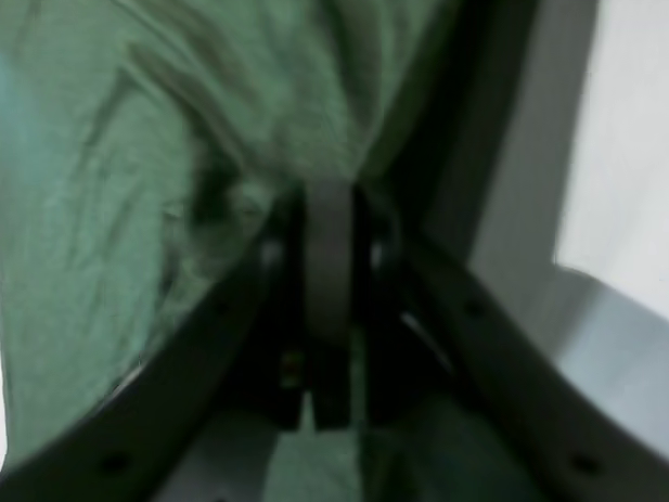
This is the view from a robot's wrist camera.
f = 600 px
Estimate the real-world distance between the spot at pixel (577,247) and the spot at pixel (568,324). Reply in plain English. ~0.7 inches
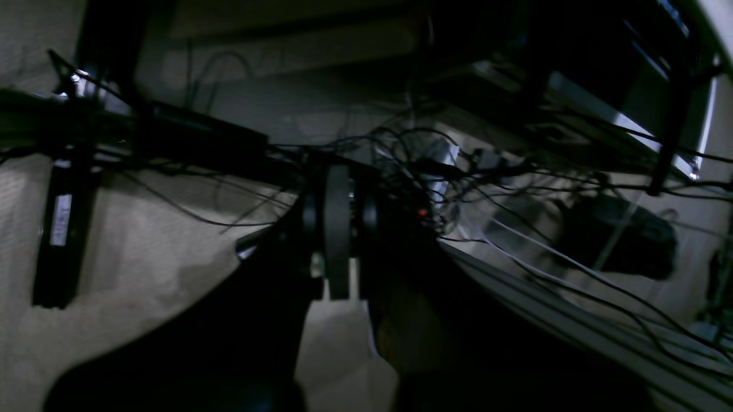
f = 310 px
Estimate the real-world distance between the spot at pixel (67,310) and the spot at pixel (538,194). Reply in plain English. ~49.0 inches
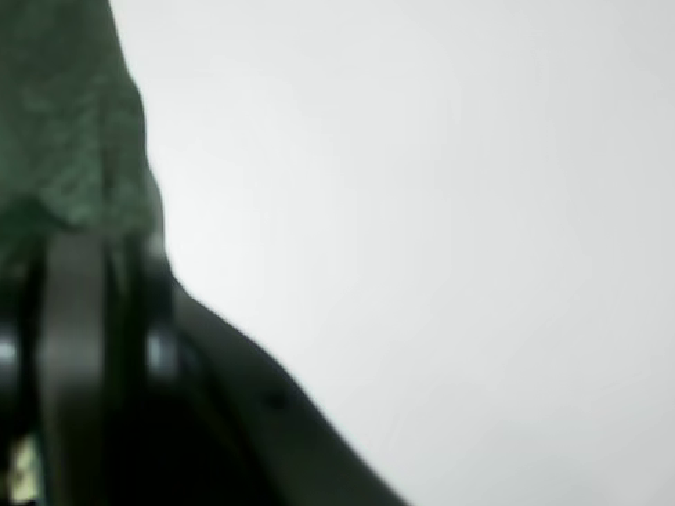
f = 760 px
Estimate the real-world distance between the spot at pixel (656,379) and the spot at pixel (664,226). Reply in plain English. ~1.2 inches
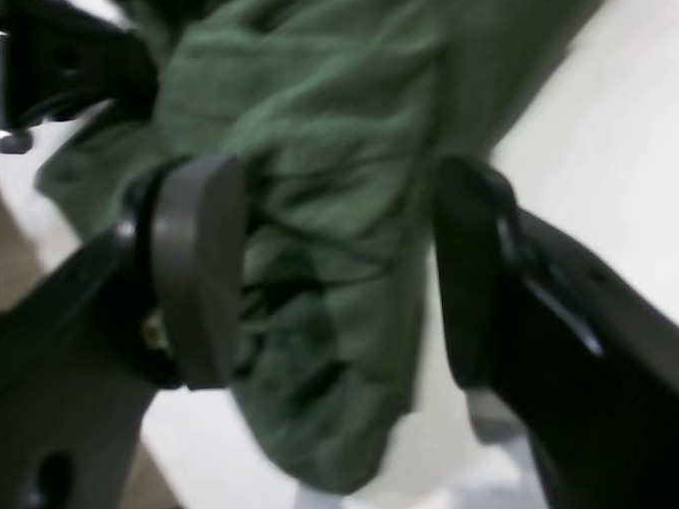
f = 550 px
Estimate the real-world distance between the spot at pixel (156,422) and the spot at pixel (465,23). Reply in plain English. ~8.0 inches
